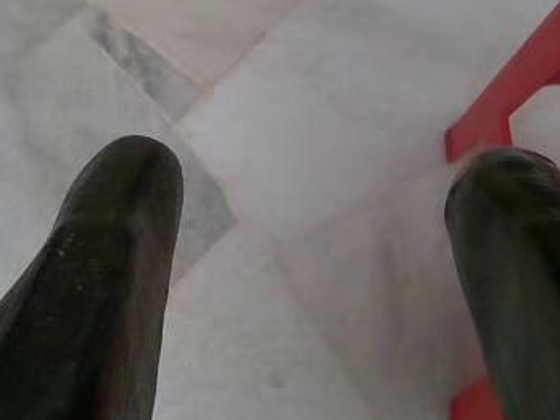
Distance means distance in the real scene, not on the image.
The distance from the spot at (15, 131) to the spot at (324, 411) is 17.0 inches.
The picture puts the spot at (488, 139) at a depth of 22.9 inches.
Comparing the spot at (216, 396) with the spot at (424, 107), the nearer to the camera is the spot at (216, 396).
